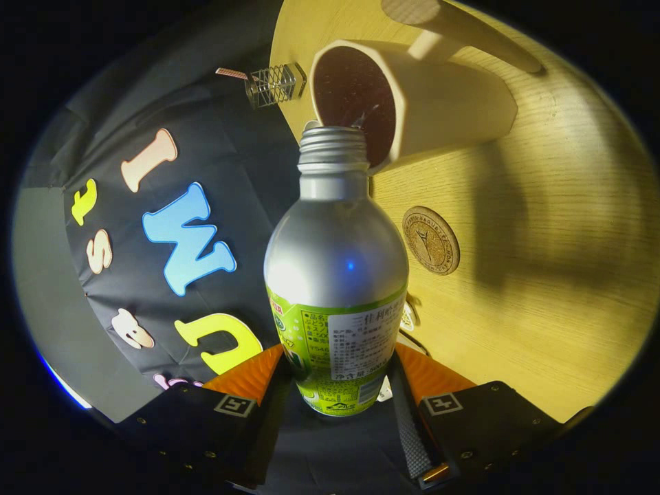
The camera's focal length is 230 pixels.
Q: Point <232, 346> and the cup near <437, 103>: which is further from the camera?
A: point <232, 346>
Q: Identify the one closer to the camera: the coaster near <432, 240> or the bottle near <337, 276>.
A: the bottle
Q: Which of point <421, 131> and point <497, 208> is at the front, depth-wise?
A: point <421, 131>
